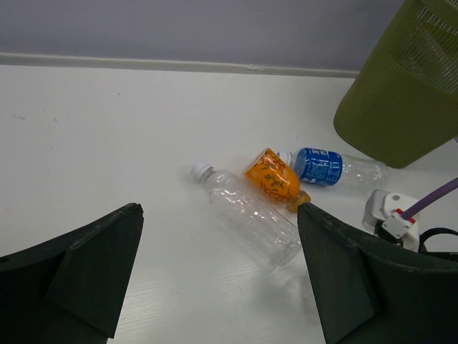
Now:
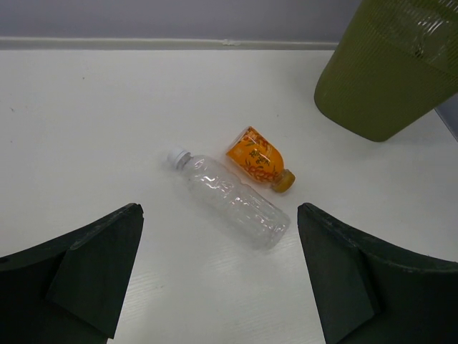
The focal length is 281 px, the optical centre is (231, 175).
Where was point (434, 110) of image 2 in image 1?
[454, 139]
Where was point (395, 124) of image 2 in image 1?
[414, 151]
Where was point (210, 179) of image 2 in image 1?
[231, 193]
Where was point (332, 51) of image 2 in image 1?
[353, 79]
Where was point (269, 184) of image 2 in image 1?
[284, 205]
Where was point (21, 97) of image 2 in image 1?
[63, 108]
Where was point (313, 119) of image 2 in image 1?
[332, 142]
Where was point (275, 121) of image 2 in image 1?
[294, 143]
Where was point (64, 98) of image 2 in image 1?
[100, 111]
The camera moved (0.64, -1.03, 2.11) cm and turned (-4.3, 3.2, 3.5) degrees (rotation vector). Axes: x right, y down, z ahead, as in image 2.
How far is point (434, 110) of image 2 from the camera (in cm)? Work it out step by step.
Same point in image 1: (454, 139)
Lens distortion: small
Corrected for the turn = (454, 139) rotated by (4.3, -3.2, -3.5) degrees = (429, 106)
Disparity in x = 429 − 434 = -5 px, too small to triangulate
Depth ≈ 71.3 cm
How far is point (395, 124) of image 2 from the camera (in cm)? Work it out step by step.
Same point in image 1: (414, 151)
Lens distortion: small
Corrected for the turn = (414, 151) rotated by (4.3, -3.2, -3.5) degrees = (392, 120)
Disparity in y = 120 − 124 = -4 px, too small to triangulate
Depth ≈ 55.1 cm
